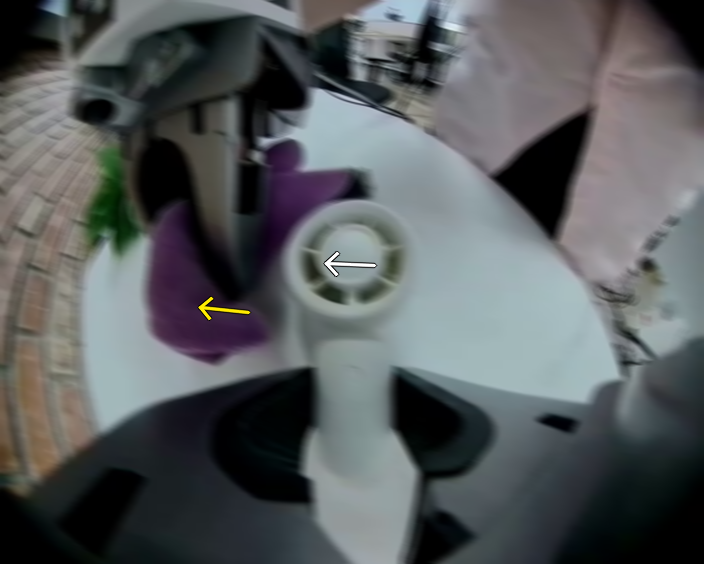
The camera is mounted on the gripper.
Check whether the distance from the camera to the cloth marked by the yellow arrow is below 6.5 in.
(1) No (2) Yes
2

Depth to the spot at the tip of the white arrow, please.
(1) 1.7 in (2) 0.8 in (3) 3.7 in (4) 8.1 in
3

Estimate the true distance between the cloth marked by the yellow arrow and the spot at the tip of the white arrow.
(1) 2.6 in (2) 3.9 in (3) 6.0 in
1

